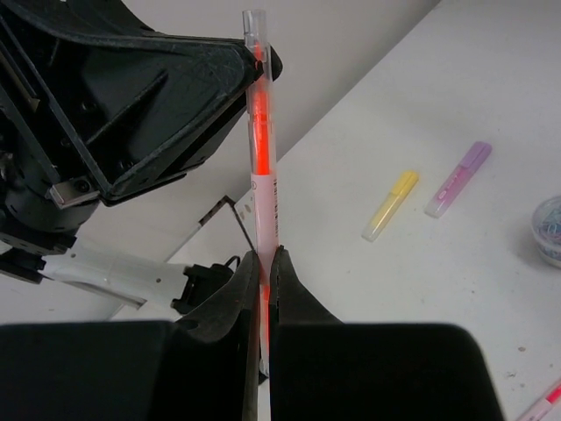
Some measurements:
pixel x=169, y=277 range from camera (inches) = 18.0
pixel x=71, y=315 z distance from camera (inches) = 32.8
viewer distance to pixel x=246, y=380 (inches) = 2.6
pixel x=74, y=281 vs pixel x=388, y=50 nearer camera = pixel x=74, y=281
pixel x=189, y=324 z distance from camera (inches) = 2.9
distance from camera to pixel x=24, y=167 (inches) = 7.8
